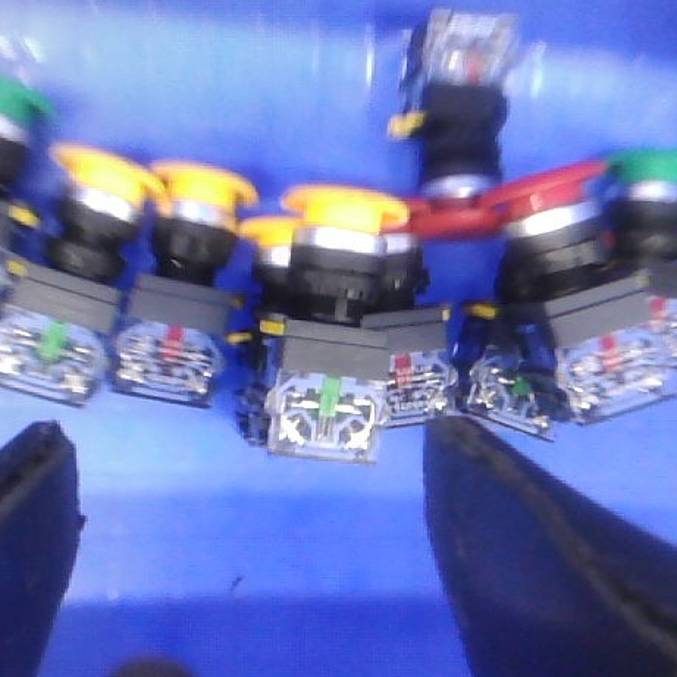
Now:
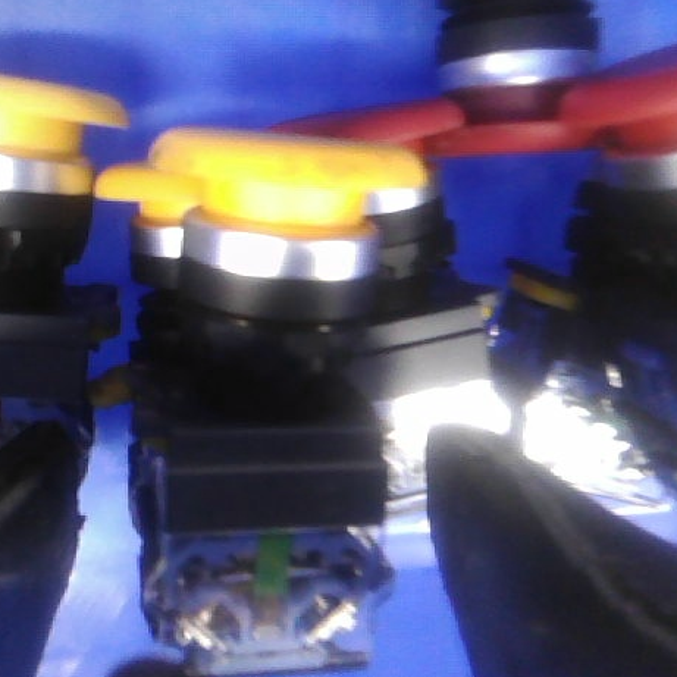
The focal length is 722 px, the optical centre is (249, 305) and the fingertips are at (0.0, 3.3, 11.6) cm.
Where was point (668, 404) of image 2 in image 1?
[542, 354]
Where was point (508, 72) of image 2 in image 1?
[454, 187]
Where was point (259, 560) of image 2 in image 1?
[325, 388]
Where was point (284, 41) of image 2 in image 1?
[337, 174]
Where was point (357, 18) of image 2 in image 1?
[376, 166]
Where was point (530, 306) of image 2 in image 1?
[473, 321]
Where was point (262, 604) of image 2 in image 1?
[322, 420]
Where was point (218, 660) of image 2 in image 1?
[298, 448]
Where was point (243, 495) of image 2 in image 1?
[320, 352]
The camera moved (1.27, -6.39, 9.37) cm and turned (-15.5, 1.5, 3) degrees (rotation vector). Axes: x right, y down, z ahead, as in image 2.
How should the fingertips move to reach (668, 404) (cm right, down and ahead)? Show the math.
In image 1: (542, 354)
Lens distortion: small
With the camera's turn undone = (542, 354) rotated by (15.5, -1.5, -3) degrees = (523, 142)
Disparity in y = 142 − 404 = -262 px
Pixels from centre = 142 − 305 = -163 px
Depth = (focal length × move down − pixels from centre × move ahead) / disparity = (722 × (-6.39) − (-163) × 9.37) / (-262) = (-4613.58 − (-1527.31)) / (-262) = -3086.27 / (-262) = 11.8 cm
Right of the camera = (x − centre x) × depth / focal length = (668 − 249) × 11.8 / 722 = 6.8 cm
Down from the camera = (y − centre y) × depth / focal length = (404 − 305) × 11.8 / 722 = 1.6 cm
From the fingertips = (right, down, depth) − fingertips = (6.8, 1.6, 11.8) − (0.0, 3.3, 11.6) = (6.8, -1.7, 0.2) cm
Would closing now pinch that exact spot? no
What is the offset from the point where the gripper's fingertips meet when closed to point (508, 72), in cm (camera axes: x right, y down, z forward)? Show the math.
In image 1: (454, 187)
Lens distortion: small
With the camera's turn undone = (454, 187) rotated by (15.5, -1.5, -3) degrees = (438, -38)
Disparity in y = -38 − 72 = -110 px
Pixels from centre = -38 − 305 = -343 px
Depth = (focal length × move down − pixels from centre × move ahead) / disparity = (722 × (-6.39) − (-343) × 9.37) / (-110) = (-4613.58 − (-3213.91)) / (-110) = -1399.67 / (-110) = 12.7 cm
Right of the camera = (x − centre x) × depth / focal length = (508 − 249) × 12.7 / 722 = 4.6 cm
Down from the camera = (y − centre y) × depth / focal length = (72 − 305) × 12.7 / 722 = -4.1 cm
From the fingertips = (right, down, depth) − fingertips = (4.6, -4.1, 12.7) − (0.0, 3.3, 11.6) = (4.6, -7.4, 1.1) cm
Would closing now pinch that exact spot? no
